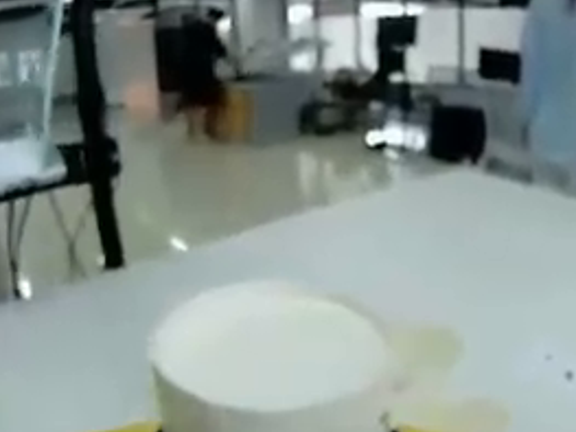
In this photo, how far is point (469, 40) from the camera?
16.011ft

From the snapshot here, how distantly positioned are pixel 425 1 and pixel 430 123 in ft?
5.827

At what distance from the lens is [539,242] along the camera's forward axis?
64.2cm

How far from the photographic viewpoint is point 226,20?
212.36 inches

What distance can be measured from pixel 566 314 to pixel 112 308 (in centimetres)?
51.8

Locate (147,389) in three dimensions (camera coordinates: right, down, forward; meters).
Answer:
(-0.120, 0.149, 0.367)

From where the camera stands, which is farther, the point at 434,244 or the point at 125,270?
the point at 434,244

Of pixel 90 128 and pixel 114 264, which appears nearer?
pixel 90 128

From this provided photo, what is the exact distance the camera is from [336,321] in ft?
0.334

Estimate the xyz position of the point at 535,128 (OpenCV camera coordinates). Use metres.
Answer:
(0.977, -0.349, 1.623)

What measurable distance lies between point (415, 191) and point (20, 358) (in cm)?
75.1

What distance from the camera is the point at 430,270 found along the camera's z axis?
22.39 inches

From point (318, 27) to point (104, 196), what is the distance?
5472 mm

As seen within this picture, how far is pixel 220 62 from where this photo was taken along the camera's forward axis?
5.391m

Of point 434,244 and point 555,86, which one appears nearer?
point 434,244

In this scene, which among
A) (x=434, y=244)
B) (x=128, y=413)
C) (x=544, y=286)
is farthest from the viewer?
(x=434, y=244)

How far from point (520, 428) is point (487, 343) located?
0.395 ft

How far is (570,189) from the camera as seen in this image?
889mm

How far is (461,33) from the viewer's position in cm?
492.1

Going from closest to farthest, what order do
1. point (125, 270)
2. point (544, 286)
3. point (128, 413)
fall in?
point (128, 413), point (544, 286), point (125, 270)

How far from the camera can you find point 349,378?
8.2 cm

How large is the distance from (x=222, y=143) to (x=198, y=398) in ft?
17.290

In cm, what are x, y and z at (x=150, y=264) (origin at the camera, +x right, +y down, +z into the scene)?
(-18.8, 6.6, 61.1)
